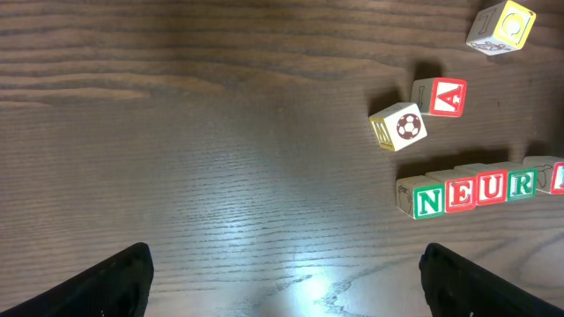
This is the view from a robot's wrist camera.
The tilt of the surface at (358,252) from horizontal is 0°.
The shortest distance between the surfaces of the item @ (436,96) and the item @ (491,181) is 5.4 cm.
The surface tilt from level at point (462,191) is 0°.
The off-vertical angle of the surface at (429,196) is 87°.
